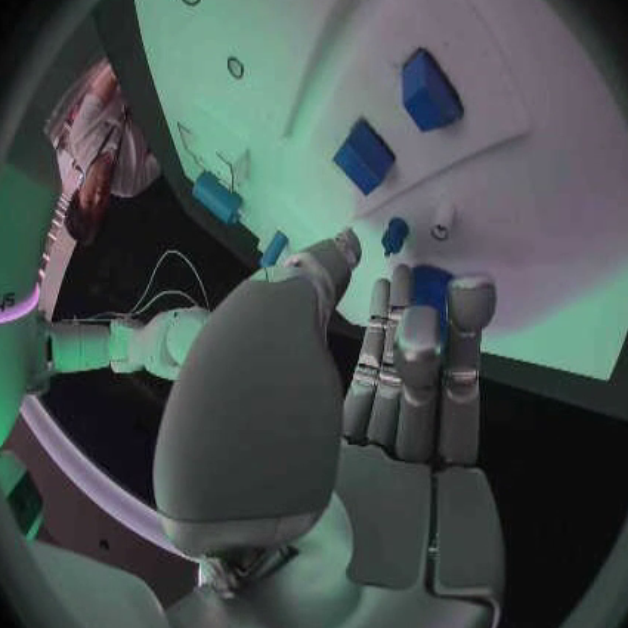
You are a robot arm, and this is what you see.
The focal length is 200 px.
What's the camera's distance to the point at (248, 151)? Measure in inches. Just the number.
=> 5.7
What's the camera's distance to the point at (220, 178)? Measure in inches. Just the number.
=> 7.9
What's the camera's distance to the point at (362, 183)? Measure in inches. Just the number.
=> 3.1
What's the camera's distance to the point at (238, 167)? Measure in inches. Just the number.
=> 6.1
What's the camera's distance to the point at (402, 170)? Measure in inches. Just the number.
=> 3.1
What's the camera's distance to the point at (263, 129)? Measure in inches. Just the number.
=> 4.5
